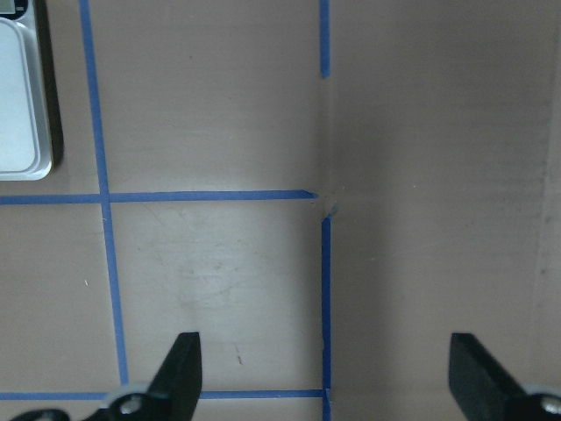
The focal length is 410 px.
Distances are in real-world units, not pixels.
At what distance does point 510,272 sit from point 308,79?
309mm

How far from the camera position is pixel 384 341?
1.539ft

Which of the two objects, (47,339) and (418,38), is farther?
(47,339)

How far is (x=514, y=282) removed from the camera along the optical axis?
45.8cm

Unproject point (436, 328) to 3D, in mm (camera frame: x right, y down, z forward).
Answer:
(177, 134, 467)

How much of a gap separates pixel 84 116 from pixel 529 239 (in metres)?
0.497

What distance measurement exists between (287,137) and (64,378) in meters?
0.378

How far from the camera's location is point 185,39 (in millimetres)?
408

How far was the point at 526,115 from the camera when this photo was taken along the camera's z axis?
1.397 feet

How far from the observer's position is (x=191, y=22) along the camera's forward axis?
0.405 m

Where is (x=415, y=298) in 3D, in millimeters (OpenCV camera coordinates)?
(151, 98, 460)

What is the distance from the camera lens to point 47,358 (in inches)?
18.40

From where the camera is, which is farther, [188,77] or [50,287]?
[50,287]

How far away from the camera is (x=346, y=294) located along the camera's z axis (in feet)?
1.504

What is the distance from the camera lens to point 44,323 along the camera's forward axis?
460mm

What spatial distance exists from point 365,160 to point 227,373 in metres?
0.289

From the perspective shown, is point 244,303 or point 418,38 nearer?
point 418,38

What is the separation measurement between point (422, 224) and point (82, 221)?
1.212 ft

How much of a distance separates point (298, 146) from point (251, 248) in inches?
4.80

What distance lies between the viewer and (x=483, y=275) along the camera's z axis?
1.498 feet

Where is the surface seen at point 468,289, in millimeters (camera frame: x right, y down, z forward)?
(210, 88, 459)
